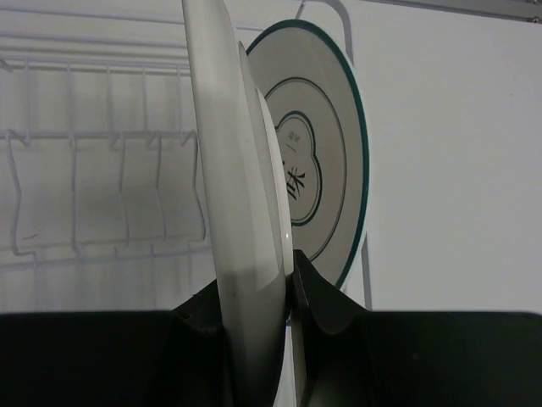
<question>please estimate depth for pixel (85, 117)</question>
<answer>Estimated at 30.5 cm.</answer>
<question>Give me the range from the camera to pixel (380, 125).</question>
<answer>Maybe 38.5 cm.</answer>
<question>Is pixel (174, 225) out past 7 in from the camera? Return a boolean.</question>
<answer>True</answer>
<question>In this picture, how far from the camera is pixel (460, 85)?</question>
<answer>About 42.0 cm from the camera.</answer>
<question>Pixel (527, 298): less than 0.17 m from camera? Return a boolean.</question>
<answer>False</answer>
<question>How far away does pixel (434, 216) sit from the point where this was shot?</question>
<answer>The camera is 39.7 cm from pixel (434, 216).</answer>
